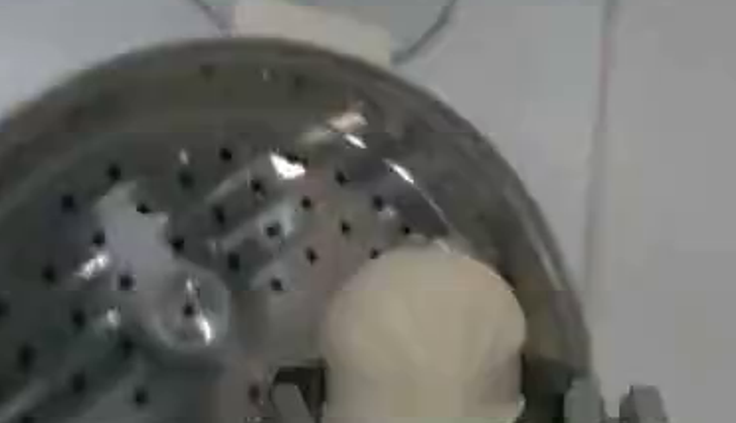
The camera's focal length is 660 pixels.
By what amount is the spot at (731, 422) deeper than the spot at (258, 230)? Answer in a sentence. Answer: In this image, the spot at (731, 422) is behind the spot at (258, 230) by roughly 11.1 cm.
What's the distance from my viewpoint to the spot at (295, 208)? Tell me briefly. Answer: The depth of the spot at (295, 208) is 34.8 cm.
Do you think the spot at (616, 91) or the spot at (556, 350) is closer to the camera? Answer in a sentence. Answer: Between the spot at (556, 350) and the spot at (616, 91), the nearer to the camera turns out to be the spot at (556, 350).
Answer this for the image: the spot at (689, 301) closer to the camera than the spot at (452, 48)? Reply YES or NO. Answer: YES.
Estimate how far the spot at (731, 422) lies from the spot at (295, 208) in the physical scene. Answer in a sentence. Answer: The vector from the spot at (295, 208) to the spot at (731, 422) has a length of 34.7 cm.
